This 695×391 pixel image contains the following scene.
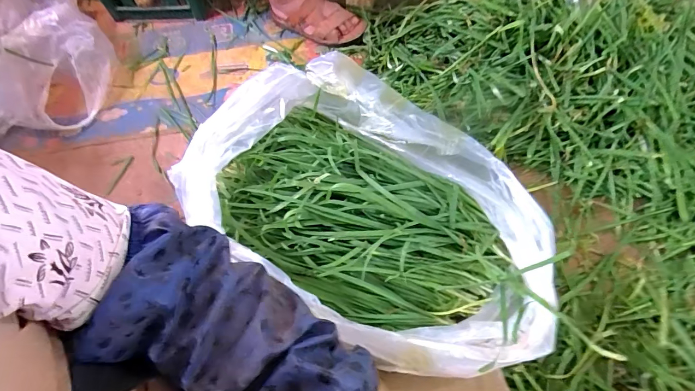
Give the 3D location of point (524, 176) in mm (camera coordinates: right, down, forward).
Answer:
(377, -41, 795)

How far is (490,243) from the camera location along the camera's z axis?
1.980ft

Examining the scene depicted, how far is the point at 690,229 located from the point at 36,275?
36.89 inches

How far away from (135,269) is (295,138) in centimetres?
39.2

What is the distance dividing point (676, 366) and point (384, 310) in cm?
46.7

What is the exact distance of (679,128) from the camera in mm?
716

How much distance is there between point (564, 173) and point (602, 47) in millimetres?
252

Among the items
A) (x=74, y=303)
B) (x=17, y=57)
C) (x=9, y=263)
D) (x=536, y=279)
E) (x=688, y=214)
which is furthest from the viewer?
(x=17, y=57)

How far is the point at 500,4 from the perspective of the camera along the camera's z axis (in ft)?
2.42

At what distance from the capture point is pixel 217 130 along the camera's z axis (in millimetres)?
548

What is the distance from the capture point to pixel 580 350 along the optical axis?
63.1 cm

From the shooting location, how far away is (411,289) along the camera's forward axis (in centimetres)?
59.3

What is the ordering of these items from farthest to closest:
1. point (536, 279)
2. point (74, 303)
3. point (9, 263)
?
point (536, 279) → point (74, 303) → point (9, 263)

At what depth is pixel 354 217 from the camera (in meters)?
0.56

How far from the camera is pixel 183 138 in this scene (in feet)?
2.74

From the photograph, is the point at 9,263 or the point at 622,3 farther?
the point at 622,3

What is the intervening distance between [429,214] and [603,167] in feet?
1.32

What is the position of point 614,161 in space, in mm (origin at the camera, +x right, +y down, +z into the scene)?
(517, -66, 729)

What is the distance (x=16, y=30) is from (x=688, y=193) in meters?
1.44

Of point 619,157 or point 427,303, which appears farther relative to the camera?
point 619,157

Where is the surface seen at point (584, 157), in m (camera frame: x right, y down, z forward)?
(0.474, -0.077, 0.751)

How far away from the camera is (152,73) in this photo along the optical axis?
0.91 metres

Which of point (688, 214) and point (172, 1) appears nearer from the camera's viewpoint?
point (688, 214)
